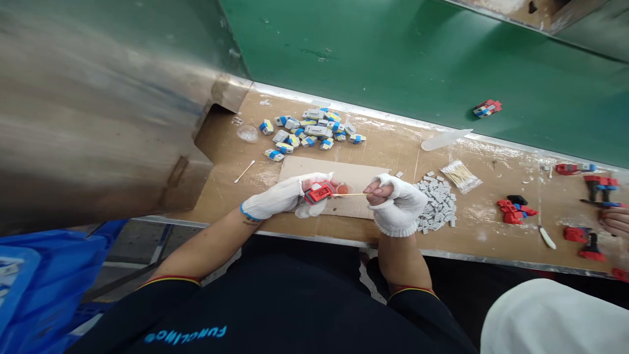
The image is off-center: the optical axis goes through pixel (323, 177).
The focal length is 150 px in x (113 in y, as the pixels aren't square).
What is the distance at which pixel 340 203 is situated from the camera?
0.332 metres

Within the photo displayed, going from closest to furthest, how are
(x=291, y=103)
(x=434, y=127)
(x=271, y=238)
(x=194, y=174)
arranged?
(x=194, y=174) < (x=271, y=238) < (x=291, y=103) < (x=434, y=127)

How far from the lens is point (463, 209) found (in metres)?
0.382

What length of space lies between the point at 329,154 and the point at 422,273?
1.154 ft

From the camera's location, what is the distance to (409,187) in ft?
0.603

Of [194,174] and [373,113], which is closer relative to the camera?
[194,174]

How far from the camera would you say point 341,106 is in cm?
37.7

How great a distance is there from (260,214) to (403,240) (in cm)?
24.4

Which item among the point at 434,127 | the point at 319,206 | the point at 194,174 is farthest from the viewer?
the point at 434,127

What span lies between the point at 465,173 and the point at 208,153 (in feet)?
1.940

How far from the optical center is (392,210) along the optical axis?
0.192 metres

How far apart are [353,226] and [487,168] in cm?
41.7

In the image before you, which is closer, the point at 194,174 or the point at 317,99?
the point at 194,174

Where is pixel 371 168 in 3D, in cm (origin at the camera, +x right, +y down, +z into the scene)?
(11.2, -2.8, 35.7)

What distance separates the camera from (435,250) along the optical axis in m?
0.358

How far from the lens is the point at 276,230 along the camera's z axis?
12.33 inches

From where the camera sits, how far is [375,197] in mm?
195

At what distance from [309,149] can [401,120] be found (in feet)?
0.857

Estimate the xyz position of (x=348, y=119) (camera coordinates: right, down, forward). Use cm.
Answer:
(6.2, -18.9, 37.2)

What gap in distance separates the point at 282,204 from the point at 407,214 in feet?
0.570

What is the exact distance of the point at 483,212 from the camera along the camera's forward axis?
393 millimetres

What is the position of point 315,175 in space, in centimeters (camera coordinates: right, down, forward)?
(-1.2, -0.5, 24.4)

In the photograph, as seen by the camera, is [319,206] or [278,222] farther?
[278,222]
